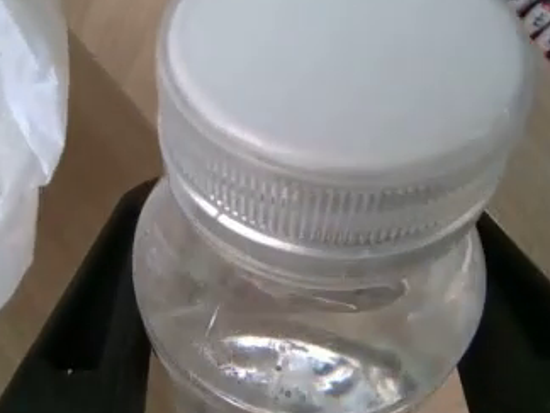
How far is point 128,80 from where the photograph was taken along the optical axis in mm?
466

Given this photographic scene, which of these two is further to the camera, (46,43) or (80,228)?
(80,228)

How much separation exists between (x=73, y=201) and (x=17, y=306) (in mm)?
90

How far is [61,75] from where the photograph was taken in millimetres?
261

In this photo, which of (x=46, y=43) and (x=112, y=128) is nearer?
(x=46, y=43)

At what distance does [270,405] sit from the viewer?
79 mm

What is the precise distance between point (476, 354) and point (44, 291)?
1.036ft

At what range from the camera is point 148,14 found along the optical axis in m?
0.428

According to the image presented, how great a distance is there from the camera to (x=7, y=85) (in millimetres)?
257

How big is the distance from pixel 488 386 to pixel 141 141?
0.401 metres

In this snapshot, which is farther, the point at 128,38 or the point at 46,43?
the point at 128,38

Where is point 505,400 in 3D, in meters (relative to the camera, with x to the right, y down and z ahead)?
(0.035, 0.029, 0.084)

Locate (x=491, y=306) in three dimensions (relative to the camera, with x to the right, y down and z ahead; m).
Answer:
(0.035, 0.017, 0.092)

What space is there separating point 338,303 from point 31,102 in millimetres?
229

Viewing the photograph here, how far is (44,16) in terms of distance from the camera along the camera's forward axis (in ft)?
0.854

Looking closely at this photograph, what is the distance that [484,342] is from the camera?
0.092 m

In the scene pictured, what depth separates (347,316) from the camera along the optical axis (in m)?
0.074

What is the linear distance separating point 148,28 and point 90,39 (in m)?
0.068

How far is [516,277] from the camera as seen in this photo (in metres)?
0.095

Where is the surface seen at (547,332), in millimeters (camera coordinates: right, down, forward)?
(42, 19, 86)
